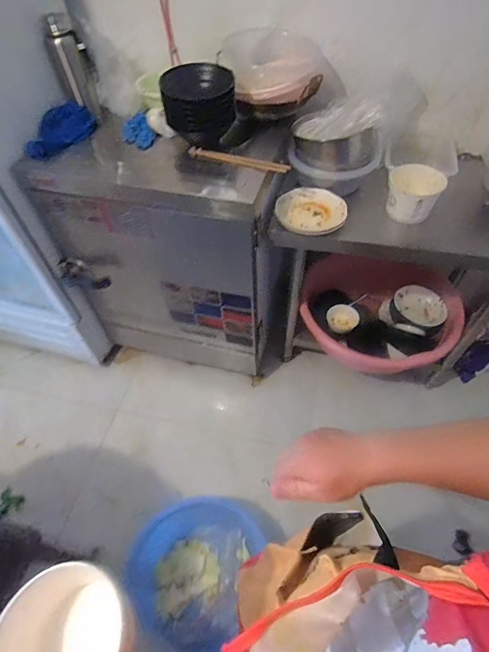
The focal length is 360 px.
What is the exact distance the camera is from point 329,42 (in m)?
1.04

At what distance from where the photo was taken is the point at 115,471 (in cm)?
145.5

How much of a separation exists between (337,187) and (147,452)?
1.21m

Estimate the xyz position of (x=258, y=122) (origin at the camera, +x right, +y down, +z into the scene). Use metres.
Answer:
(0.037, -0.545, 0.972)

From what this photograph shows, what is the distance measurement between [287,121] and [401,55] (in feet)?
1.34

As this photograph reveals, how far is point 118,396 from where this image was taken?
5.254 feet

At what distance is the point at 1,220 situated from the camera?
1.02 m

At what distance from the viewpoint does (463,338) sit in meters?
1.39

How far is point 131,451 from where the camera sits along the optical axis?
148.9 cm

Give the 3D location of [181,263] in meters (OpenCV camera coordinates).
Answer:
(-0.193, -0.190, 1.105)

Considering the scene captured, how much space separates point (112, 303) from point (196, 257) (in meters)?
0.47

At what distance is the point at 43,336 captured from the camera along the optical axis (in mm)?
1595

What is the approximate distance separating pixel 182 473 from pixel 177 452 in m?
0.08

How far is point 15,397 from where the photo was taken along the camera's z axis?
1625mm

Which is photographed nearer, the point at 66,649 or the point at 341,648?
the point at 341,648

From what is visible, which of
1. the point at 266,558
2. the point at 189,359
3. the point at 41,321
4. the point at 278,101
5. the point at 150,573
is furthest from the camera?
the point at 189,359

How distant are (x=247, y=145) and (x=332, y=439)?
873 millimetres

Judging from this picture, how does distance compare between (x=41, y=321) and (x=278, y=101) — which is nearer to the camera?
(x=278, y=101)

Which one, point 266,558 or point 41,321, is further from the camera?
point 41,321

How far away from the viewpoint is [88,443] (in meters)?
1.50

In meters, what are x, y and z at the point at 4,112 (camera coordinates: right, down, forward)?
(-0.603, -0.538, 0.916)

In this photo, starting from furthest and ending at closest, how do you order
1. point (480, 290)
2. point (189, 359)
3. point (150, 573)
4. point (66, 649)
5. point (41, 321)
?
point (189, 359) → point (41, 321) → point (480, 290) → point (150, 573) → point (66, 649)

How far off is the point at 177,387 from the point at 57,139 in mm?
1014
